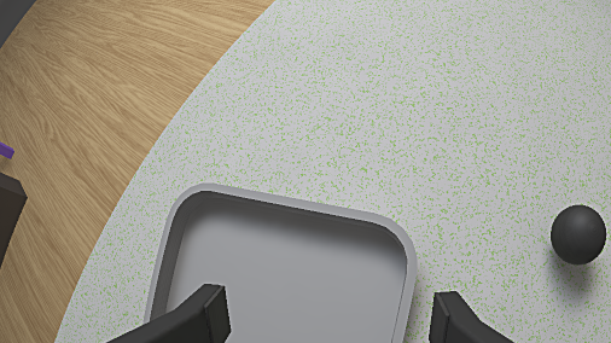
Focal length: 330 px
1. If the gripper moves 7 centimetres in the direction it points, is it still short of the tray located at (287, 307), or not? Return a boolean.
True
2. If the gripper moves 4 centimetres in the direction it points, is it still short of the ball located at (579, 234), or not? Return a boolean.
True
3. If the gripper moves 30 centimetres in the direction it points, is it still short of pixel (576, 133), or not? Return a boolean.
False
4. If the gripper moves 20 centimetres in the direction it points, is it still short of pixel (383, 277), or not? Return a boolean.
False
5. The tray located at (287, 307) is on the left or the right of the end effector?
Left.
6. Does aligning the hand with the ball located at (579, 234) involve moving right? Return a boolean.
True
